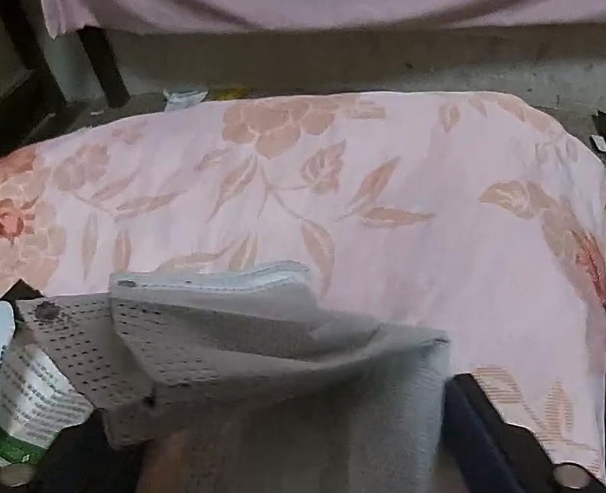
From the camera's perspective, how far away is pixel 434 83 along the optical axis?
1.003 m

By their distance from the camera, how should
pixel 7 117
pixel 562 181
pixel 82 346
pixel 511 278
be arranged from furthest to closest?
pixel 7 117 > pixel 562 181 > pixel 511 278 > pixel 82 346

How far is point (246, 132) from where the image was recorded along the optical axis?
20.6 cm

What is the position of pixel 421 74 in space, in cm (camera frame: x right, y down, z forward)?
(27.1, -38.9, 99.5)

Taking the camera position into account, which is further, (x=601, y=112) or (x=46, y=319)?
(x=601, y=112)

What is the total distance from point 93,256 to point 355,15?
2.612ft

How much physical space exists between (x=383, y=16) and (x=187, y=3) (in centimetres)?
40.2

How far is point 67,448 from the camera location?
0.255ft

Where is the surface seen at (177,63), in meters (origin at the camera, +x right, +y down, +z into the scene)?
(-0.325, -0.482, 1.139)

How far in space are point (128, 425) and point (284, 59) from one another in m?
1.088

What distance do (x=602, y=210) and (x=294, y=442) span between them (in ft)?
0.642

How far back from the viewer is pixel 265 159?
193mm

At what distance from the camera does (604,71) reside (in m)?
0.827

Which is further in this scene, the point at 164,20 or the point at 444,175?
the point at 164,20

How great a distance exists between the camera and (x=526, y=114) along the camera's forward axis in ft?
0.673

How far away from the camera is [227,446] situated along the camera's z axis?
0.345ft

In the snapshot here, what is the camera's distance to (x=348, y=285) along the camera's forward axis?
5.91 inches

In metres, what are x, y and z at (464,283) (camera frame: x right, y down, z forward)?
(0.049, 0.011, 0.136)

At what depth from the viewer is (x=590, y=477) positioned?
0.066 metres

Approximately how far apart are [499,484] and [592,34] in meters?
1.026

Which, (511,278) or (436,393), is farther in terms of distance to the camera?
(511,278)

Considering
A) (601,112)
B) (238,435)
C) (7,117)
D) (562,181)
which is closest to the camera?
(238,435)

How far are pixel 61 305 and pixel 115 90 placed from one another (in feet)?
4.330
